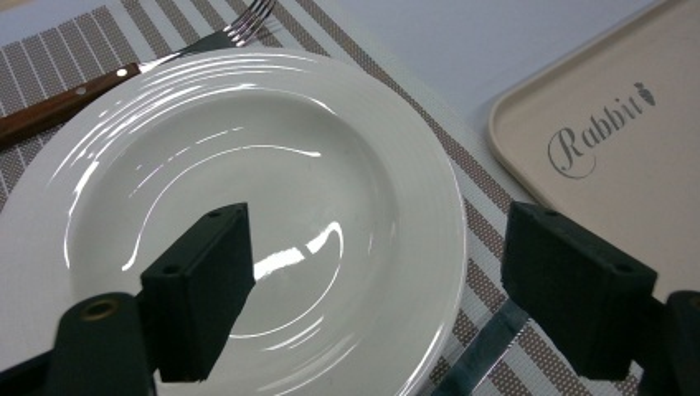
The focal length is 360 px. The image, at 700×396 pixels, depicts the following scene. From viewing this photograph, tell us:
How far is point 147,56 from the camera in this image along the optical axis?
10.21 inches

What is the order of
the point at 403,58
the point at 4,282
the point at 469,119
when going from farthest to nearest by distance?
the point at 403,58
the point at 469,119
the point at 4,282

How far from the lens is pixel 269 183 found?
0.207 m

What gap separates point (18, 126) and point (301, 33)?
0.193m

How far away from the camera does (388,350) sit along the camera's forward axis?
149 millimetres

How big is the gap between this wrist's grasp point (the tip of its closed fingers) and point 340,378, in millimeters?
76

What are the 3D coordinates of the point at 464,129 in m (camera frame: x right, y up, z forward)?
(0.074, 0.045, 0.233)

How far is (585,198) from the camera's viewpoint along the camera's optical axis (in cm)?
20.8

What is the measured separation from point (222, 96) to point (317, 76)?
58mm

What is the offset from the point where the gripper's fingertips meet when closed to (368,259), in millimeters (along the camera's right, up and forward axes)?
(0, -24, 68)

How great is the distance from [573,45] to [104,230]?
333mm

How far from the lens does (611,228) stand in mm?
200

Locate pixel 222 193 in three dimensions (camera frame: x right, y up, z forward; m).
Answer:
(-0.073, 0.003, 0.203)

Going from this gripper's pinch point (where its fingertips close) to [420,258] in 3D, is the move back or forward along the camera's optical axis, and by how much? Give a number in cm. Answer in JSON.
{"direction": "forward", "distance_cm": 5.1}

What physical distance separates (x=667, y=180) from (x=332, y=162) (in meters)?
0.201

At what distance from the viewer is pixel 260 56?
213mm

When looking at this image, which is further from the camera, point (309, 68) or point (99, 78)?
point (99, 78)

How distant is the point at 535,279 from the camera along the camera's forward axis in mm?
75

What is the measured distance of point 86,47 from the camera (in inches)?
10.32

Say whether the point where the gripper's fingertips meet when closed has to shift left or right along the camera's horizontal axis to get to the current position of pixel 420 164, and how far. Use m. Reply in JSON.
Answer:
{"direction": "right", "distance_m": 0.026}

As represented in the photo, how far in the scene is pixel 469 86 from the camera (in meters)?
0.250

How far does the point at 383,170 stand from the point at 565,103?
144 millimetres

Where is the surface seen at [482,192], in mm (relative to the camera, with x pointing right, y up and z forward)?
(79, 4, 213)

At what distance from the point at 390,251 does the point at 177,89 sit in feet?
0.499

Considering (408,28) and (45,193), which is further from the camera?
(408,28)

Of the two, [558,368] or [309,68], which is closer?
[558,368]

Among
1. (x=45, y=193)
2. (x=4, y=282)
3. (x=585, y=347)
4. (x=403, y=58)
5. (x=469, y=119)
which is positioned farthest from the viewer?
(x=403, y=58)
